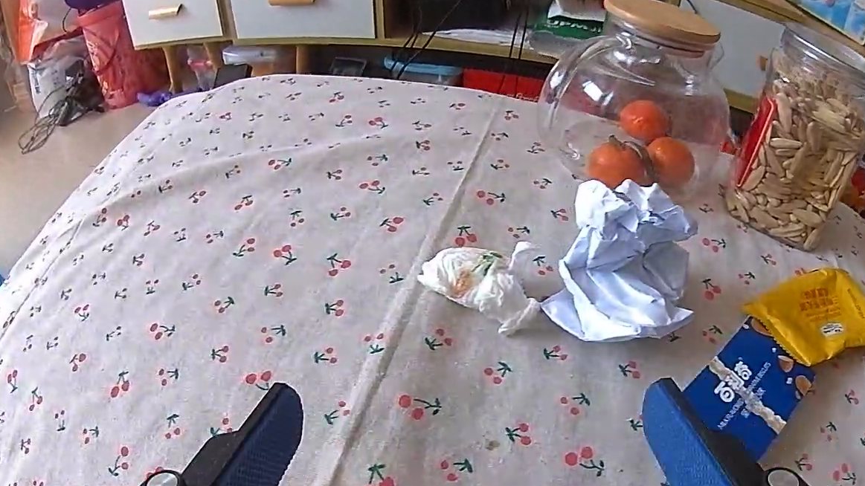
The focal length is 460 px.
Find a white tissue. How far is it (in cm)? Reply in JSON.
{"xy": [624, 271], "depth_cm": 22.3}
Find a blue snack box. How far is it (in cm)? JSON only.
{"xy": [752, 371], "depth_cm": 19.9}
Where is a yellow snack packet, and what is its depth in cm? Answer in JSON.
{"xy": [818, 314], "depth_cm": 23.4}
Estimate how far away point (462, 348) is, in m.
0.23
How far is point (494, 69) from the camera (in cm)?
86.9
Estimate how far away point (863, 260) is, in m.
0.29
